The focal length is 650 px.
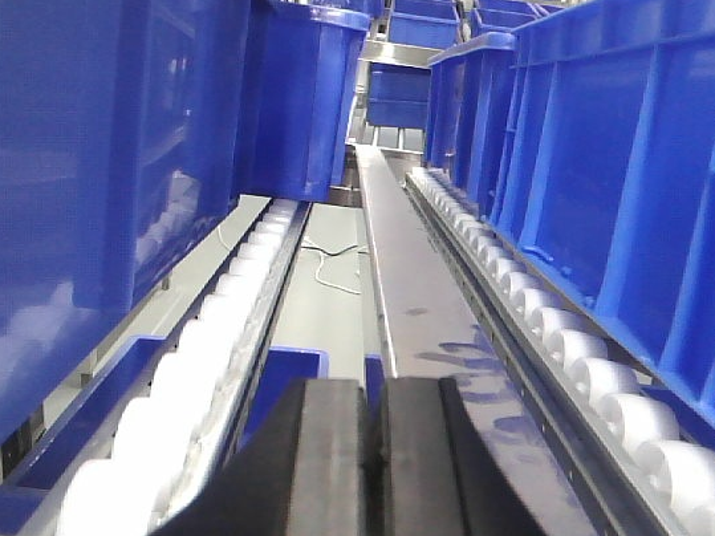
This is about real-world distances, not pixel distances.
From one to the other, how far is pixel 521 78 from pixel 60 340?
0.381 m

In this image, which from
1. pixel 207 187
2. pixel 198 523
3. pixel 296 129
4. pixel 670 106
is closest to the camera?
pixel 198 523

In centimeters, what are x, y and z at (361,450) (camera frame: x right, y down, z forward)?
(0.1, 2.4, 8.8)

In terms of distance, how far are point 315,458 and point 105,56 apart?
0.601ft

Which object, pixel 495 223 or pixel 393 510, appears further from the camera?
pixel 495 223

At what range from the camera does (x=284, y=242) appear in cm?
51.2

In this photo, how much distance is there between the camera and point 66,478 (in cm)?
22.2

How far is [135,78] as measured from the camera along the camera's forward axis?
9.18 inches

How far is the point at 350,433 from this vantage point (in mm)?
91

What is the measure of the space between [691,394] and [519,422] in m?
0.062

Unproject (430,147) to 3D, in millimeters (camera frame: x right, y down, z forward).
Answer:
(106, -174, 941)

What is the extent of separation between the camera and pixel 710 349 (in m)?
0.230

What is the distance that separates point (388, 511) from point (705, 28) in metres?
0.247

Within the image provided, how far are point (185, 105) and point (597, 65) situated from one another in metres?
0.226

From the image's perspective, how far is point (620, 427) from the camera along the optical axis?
26.5cm

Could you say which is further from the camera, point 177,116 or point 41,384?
point 177,116

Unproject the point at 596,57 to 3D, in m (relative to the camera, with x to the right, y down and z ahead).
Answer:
(0.134, -0.118, 0.364)

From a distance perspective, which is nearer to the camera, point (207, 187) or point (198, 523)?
point (198, 523)

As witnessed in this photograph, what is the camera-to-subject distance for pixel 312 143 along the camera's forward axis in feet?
2.060

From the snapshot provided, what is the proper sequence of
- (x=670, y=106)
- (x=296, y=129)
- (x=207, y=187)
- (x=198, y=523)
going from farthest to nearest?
(x=296, y=129) > (x=207, y=187) > (x=670, y=106) > (x=198, y=523)

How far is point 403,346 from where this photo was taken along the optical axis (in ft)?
0.997

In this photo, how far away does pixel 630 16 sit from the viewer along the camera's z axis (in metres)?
0.311

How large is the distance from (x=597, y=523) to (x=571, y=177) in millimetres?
221
